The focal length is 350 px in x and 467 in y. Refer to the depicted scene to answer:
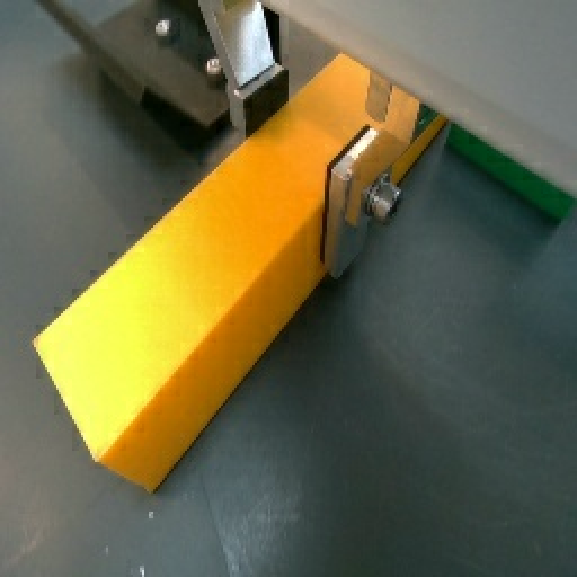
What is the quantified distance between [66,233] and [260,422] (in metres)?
0.12

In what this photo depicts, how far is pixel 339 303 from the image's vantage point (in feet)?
0.48

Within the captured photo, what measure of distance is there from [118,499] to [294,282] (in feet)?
0.27

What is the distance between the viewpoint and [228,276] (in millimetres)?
105

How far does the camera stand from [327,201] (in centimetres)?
11.4

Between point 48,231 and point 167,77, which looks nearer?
point 48,231

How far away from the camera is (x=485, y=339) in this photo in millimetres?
136

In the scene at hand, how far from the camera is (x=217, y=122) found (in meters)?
0.19

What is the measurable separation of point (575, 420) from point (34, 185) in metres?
0.25

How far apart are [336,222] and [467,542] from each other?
8.6 cm

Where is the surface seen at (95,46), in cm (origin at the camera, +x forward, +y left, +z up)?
(16.6, 8.9, 8.7)

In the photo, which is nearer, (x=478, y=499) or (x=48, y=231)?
(x=478, y=499)

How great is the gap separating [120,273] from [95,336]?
0.02m

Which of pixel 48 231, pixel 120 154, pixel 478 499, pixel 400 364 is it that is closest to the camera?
pixel 478 499

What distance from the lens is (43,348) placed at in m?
0.10

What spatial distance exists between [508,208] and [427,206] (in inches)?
1.48

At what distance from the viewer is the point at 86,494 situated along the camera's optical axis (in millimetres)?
119

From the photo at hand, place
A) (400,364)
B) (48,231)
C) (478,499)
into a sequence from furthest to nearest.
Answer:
(48,231) > (400,364) > (478,499)

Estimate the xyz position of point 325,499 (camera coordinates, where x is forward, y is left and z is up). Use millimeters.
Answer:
(115, -14, -52)

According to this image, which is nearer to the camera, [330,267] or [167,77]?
[330,267]

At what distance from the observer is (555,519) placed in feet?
0.36

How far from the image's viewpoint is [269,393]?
0.13 meters

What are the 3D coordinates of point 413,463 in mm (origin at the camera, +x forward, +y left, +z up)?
(119, -45, -45)
